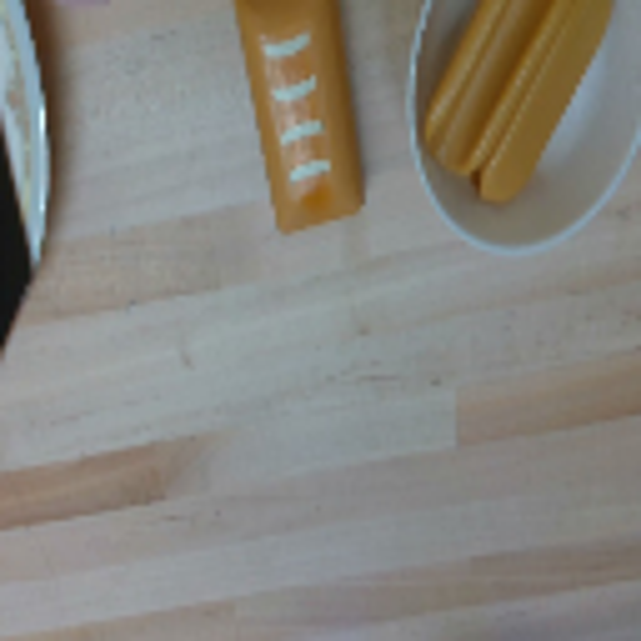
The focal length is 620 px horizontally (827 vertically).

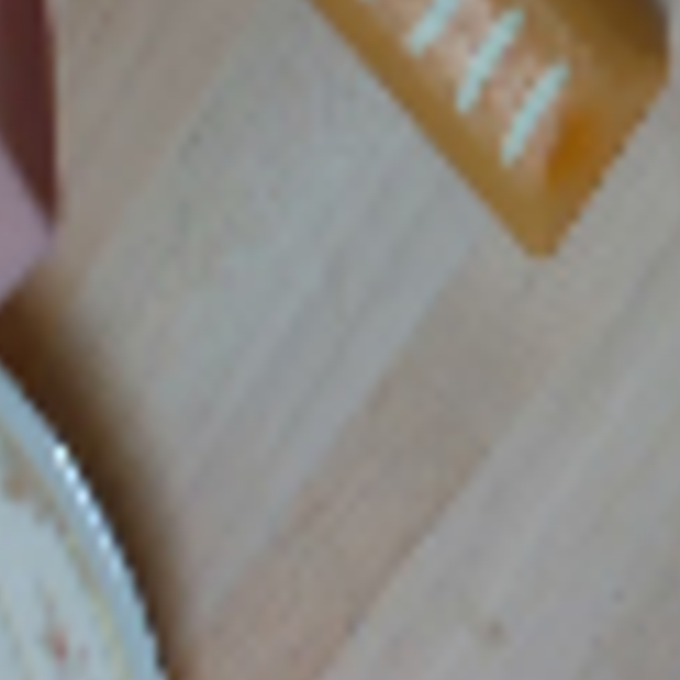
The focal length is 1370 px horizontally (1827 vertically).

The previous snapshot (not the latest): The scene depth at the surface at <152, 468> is 379 millimetres.
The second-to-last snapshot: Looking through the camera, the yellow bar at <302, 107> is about 291 millimetres away.
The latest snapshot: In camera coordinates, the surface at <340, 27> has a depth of 299 millimetres.
